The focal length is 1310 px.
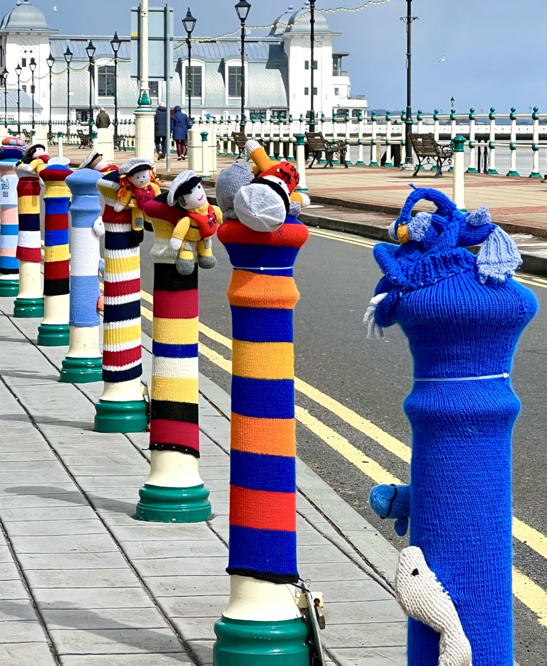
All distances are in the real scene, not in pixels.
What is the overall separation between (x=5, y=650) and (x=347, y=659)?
1.06 meters

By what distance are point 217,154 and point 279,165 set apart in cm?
4727

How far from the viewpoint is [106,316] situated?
7176mm

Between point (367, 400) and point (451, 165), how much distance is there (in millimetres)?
26541

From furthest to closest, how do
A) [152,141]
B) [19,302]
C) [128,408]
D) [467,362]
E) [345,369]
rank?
[152,141]
[19,302]
[345,369]
[128,408]
[467,362]

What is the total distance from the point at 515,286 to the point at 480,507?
1.66 ft

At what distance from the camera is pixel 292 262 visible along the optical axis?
409cm

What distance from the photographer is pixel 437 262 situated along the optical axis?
296cm

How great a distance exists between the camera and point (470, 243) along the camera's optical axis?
3.04 m

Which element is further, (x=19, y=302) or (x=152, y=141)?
(x=152, y=141)

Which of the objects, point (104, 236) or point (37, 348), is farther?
point (37, 348)

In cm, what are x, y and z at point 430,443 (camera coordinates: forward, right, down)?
(291, 35, 25)

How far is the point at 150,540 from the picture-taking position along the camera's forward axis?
5.27 meters

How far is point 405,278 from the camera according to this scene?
297cm

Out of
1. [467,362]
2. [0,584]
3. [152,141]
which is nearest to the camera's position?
[467,362]

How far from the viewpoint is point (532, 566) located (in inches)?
204

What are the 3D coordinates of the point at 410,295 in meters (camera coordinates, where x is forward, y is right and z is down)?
(2.96, 0.31, -0.08)

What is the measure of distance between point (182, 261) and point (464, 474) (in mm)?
2871

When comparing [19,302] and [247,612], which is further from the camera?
[19,302]

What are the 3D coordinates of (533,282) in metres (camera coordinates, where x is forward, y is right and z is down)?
(13.95, 2.76, -0.54)

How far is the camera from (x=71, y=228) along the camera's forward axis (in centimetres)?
836

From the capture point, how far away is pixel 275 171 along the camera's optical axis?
13.5 feet

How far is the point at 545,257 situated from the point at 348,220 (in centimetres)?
600
